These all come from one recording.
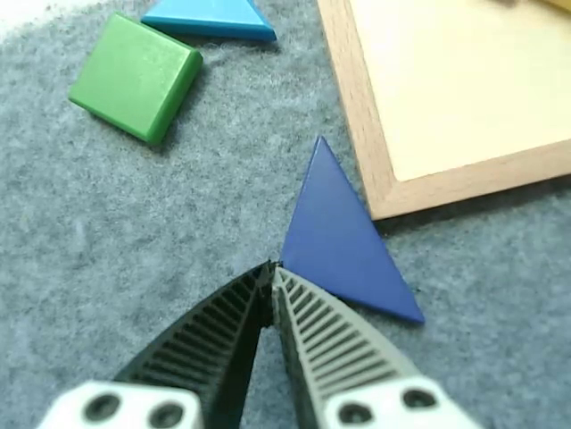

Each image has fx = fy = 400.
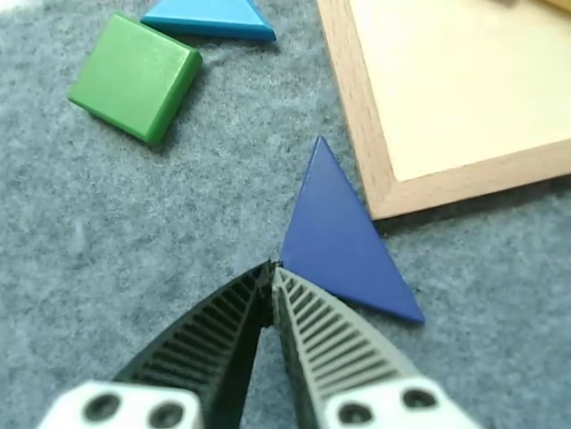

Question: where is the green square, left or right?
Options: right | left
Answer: left

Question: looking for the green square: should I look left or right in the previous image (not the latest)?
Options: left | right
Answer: left

